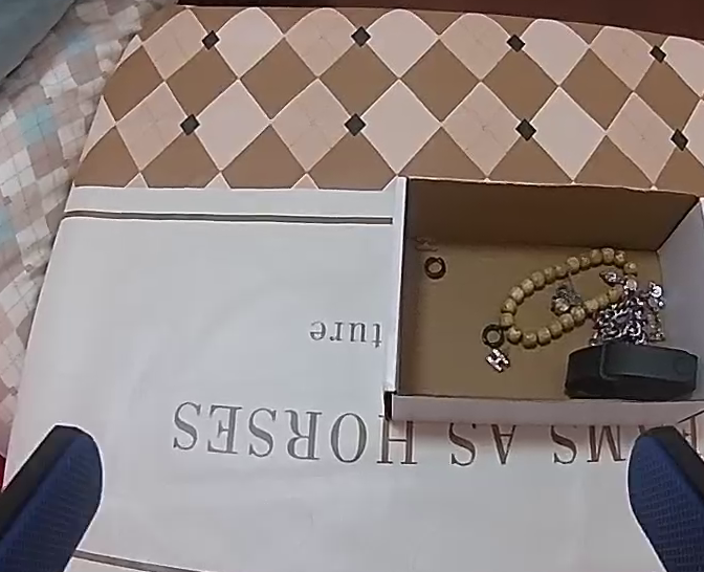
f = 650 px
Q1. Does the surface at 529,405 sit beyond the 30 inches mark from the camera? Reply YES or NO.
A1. NO

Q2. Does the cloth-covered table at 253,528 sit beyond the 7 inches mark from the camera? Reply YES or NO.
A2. YES

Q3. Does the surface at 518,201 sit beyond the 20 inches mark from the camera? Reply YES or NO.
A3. NO

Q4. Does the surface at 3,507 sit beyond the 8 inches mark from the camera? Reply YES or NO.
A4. NO

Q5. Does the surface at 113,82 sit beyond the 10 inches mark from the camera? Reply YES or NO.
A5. YES

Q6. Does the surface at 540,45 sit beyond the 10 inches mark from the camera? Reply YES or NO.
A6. YES

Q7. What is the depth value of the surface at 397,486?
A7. 13.7 inches

